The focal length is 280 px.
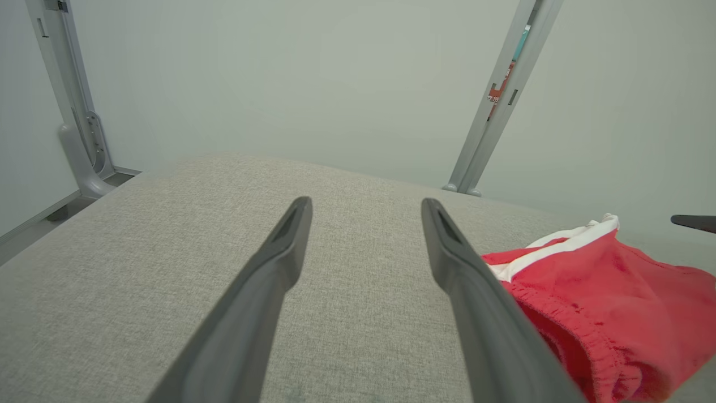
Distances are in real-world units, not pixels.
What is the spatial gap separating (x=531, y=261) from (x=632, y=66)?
630 mm

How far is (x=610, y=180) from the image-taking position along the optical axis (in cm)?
68.4

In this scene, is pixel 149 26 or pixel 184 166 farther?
pixel 149 26

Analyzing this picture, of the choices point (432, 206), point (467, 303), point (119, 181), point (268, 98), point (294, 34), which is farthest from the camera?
point (119, 181)

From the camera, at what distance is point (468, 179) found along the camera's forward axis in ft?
2.383

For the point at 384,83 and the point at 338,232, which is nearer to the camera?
the point at 338,232

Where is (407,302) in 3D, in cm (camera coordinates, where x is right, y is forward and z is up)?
(4.1, 22.8, -8.2)

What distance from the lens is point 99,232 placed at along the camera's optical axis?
0.812ft

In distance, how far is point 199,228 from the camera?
0.263 meters

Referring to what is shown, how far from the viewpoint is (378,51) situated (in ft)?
1.921

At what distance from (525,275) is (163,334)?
27.3 centimetres

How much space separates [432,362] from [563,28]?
677 millimetres

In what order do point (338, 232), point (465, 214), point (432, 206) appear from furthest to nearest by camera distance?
point (465, 214)
point (338, 232)
point (432, 206)

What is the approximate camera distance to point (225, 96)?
0.672 m

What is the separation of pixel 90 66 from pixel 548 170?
1.202m

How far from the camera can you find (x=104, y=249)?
0.231 metres

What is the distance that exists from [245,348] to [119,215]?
0.988 ft

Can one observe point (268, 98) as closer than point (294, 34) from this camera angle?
No

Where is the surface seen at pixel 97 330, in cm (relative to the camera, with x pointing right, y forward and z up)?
(-17.1, 17.5, -8.5)

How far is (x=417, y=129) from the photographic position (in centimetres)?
66.8

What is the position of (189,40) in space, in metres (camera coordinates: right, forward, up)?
(-0.390, 0.610, 0.373)

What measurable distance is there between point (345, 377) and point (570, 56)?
2.363ft

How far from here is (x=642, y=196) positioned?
698 millimetres
